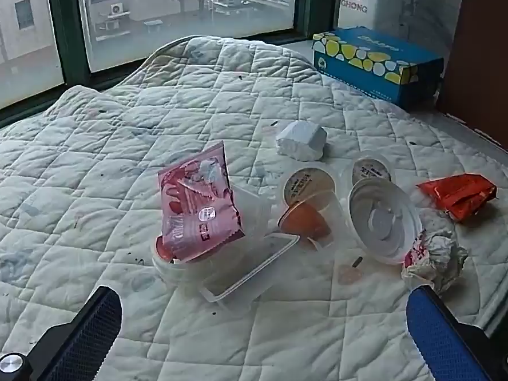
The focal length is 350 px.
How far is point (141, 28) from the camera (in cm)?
67.2
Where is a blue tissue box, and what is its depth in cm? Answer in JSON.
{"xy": [376, 62], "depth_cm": 56.4}
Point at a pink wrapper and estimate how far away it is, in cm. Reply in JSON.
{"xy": [196, 211], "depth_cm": 31.1}
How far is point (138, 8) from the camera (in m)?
0.641
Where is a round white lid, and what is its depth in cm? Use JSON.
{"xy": [382, 222], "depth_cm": 34.8}
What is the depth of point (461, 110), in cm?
54.9
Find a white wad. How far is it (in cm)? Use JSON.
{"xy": [302, 141], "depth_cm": 43.8}
